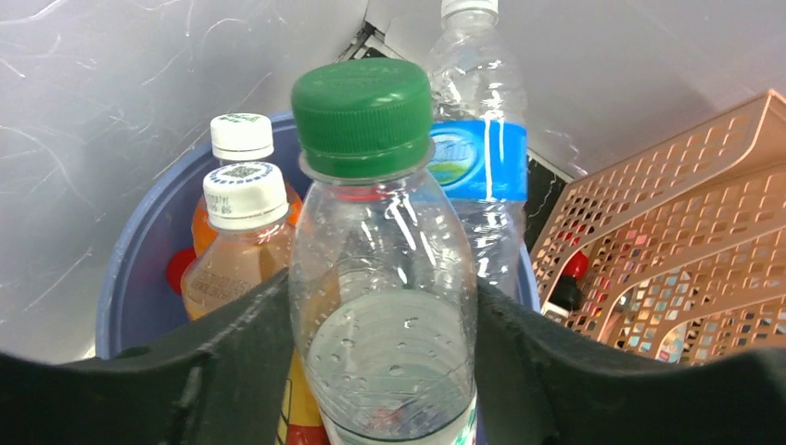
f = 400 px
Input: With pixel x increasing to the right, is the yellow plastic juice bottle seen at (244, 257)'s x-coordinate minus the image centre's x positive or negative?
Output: negative
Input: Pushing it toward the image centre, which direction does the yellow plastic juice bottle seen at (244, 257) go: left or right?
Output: right
